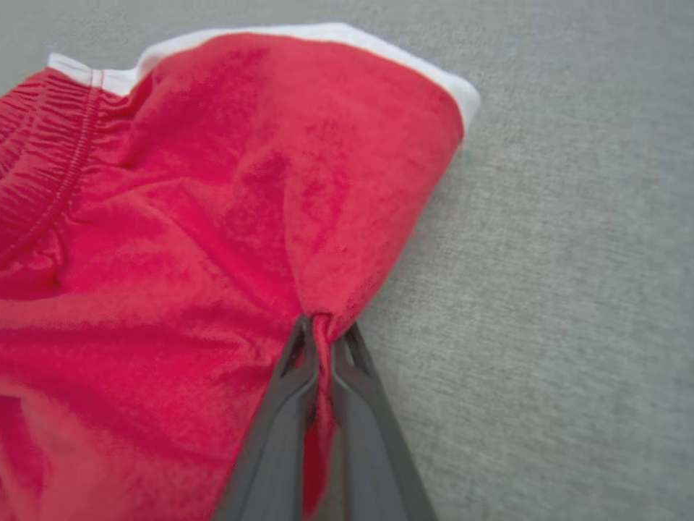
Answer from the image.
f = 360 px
Which is nearer in depth, the spot at pixel [572, 395] or the spot at pixel [445, 225]?

The spot at pixel [572, 395].

Give me the depth of the spot at pixel [682, 36]. Roughly is fine.

16 cm.

How far away does the spot at pixel [577, 257] sit from the point where this was shot? Roughly is fine.

11 cm.

Report the point-to-point distance between the spot at pixel [445, 225] and the spot at pixel [553, 251]. Roughly is fine.

3 cm.

Can you estimate how far the spot at pixel [516, 179] is from the spot at pixel [577, 257]? Roughly is fine.

3 cm.

Using depth, how far is the spot at pixel [682, 36] from the spot at pixel [546, 375]? Roughly is fine.

17 cm.

